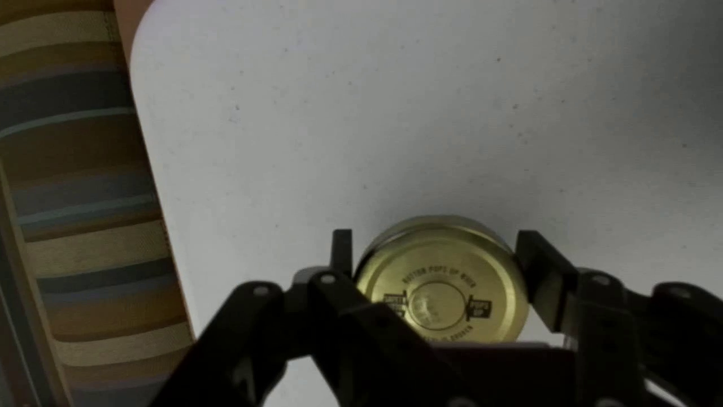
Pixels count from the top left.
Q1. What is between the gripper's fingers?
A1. A round object with a gold metal lid is between the gripper's fingers.

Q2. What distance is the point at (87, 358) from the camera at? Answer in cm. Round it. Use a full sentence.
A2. The camera sees the point at (87, 358) at a depth of 28 cm.

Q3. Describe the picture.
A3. Black gripper fingers are on either side of a gold-lidded container over a speckled white surface, with striped fabric at the left.

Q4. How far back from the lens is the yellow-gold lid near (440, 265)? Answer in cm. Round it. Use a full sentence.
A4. The yellow-gold lid near (440, 265) has a depth from the camera of 15 cm.

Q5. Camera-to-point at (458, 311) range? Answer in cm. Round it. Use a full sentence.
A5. The estimated depth of the point at (458, 311) from the camera is 15 cm.

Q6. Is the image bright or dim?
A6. The image is rather dim, with the gripper showing up very dark.

